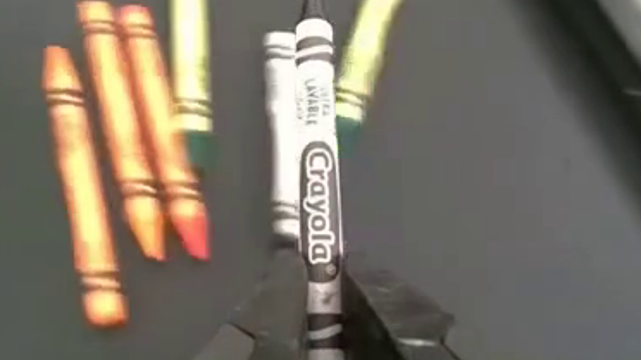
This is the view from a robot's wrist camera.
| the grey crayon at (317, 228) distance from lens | 110 millimetres |
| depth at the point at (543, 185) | 214 millimetres |
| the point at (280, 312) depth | 80 millimetres |
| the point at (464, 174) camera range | 206 millimetres |
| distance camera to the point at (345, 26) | 221 millimetres |
